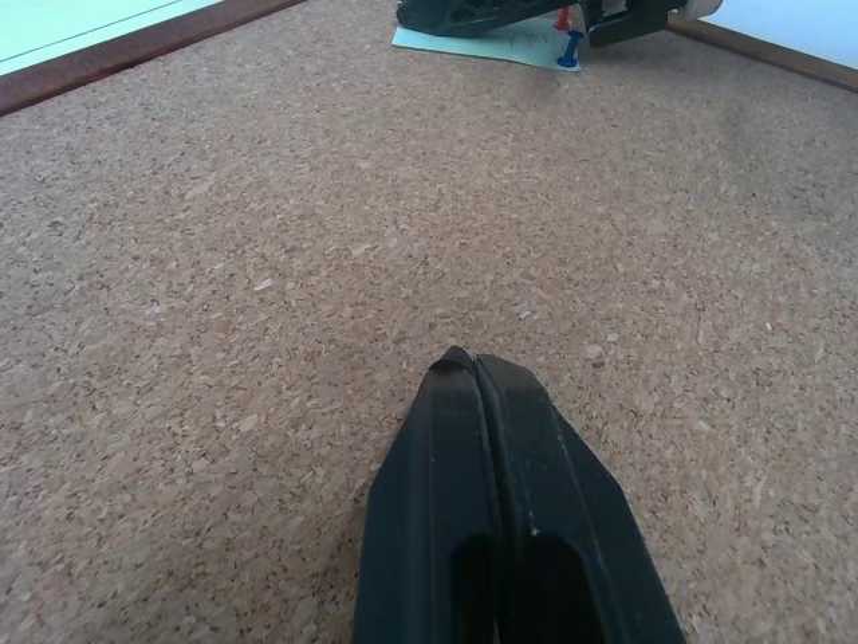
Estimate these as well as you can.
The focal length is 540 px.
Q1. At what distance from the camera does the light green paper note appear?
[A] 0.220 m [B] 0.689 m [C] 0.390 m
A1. A

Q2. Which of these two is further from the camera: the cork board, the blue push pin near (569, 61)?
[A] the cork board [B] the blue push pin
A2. B

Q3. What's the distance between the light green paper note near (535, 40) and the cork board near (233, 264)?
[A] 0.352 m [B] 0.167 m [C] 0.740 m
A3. B

